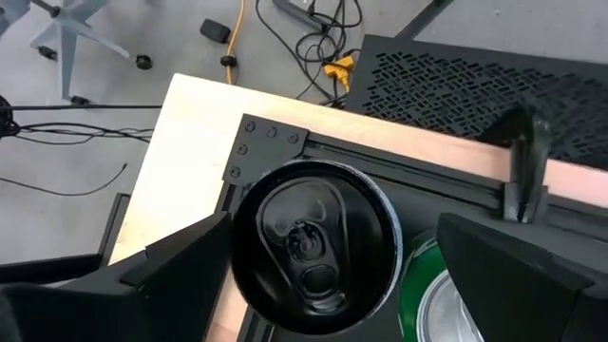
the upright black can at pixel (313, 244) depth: 96 mm
